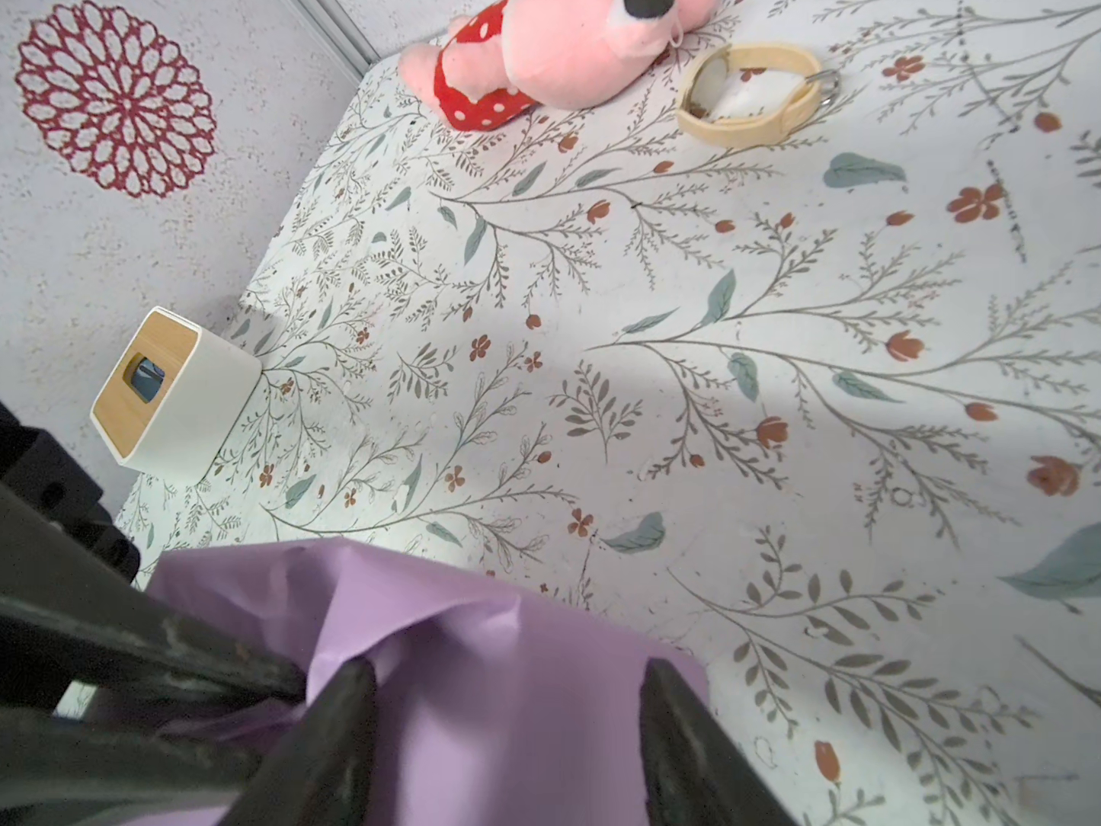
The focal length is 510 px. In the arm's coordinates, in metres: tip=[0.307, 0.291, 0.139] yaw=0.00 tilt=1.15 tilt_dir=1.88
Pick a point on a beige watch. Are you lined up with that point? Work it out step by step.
Beige watch: at (737, 130)
Going straight down, the gripper lands at: (702, 716)
Gap right in the image ≈ 0.076 m
Gap up in the image ≈ 0.228 m
Image right, in the arm's axes = (cos(yaw), sin(yaw)) = (cos(0.00), sin(0.00)) = (1.000, 0.000)
Image up, in the arm's axes = (-sin(yaw), cos(yaw)) = (0.000, 1.000)
Move = gap right × image right + gap up × image up = 0.076 × (1.000, 0.000) + 0.228 × (0.000, 1.000) = (0.076, 0.228) m
New position = tip + move = (0.307, 0.291) + (0.076, 0.228) = (0.383, 0.519) m
Distance to move = √(0.076² + 0.228²) = 0.240 m
Lined up (within 0.02 m)? 0.240 ≥ 0.02, so no
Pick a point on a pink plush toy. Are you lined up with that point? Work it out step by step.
Pink plush toy: at (596, 13)
Going straight down, the gripper lands at: (702, 716)
Gap right in the image ≈ 0.033 m (as if seen from straight overhead; perspective puts the point's pixel left of the landing spot)
Gap up in the image ≈ 0.308 m
Image right, in the arm's axes = (cos(yaw), sin(yaw)) = (cos(0.00), sin(0.00)) = (1.000, 0.000)
Image up, in the arm's axes = (-sin(yaw), cos(yaw)) = (0.000, 1.000)
Move = gap right × image right + gap up × image up = 0.033 × (1.000, 0.000) + 0.308 × (0.000, 1.000) = (0.033, 0.308) m
New position = tip + move = (0.307, 0.291) + (0.033, 0.308) = (0.340, 0.599) m
Distance to move = √(0.033² + 0.308²) = 0.310 m
Lined up (within 0.02 m)? 0.310 ≥ 0.02, so no
